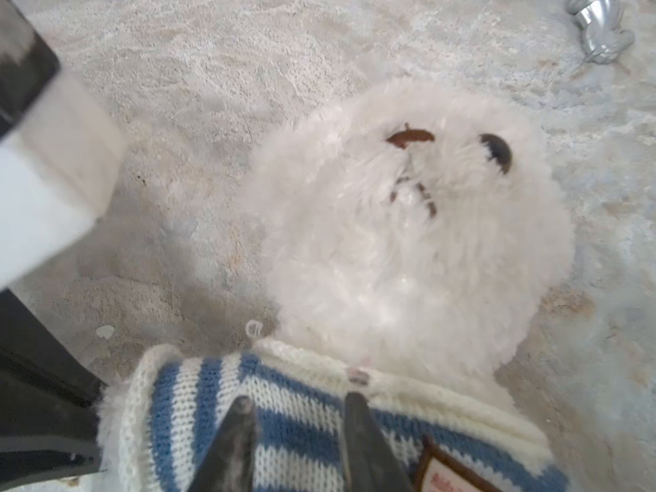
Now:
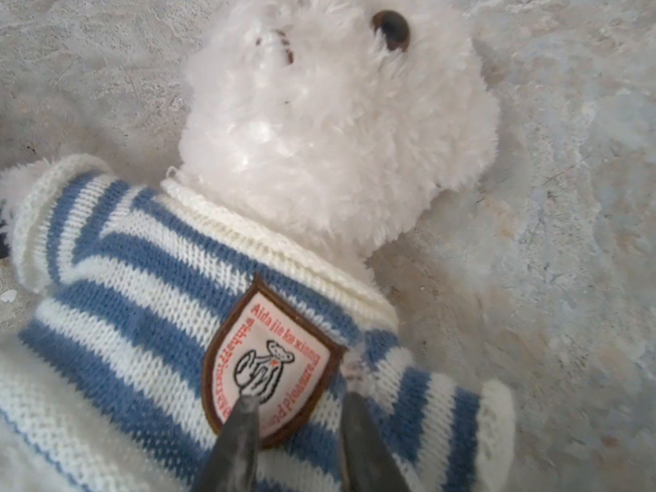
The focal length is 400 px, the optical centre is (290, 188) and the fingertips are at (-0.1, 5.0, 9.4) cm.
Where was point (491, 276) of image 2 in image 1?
[622, 423]
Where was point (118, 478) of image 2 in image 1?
out of view
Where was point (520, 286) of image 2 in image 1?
[654, 441]
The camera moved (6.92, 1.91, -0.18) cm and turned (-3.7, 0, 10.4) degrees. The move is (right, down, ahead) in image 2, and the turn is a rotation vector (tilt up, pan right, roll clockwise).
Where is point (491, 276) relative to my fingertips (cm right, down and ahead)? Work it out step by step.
Same point in image 1: (622, 423)
Lens distortion: small
Without the rotation = (622, 423) rotated by (3.7, 0, -10.4) degrees = (646, 329)
Parallax in x = 646 − 491 = 155 px
Pixels from centre = 646 − 290 = 356 px
Depth = (focal length × move right − pixels from centre × move ahead) ÷ parallax = (400 × 6.92 − 356 × (-0.18)) ÷ 155 = (2768 − (-64.08)) ÷ 155 = 2832.08 ÷ 155 = 18.3 cm
Right of the camera ≈ 9.2 cm
Down from the camera ≈ 3.8 cm
From the fingertips = (right, down, depth) − fingertips = (9.2, 3.8, 18.3) − (-0.1, 5.0, 9.4) = (9.3, -1.2, 8.9) cm
Between the fingers? no
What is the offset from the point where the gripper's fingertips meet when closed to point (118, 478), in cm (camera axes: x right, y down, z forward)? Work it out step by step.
Same point in image 1: out of view, so can't triangulate
Depth ≈ 9.5 cm
Right of the camera ≈ -4.1 cm
Down from the camera ≈ 6.4 cm
From the fingertips = (right, down, depth) − fingertips = (-4.1, 6.4, 9.5) − (-0.1, 5.0, 9.4) = (-4.0, 1.4, 0.1) cm
Between the fingers? maybe
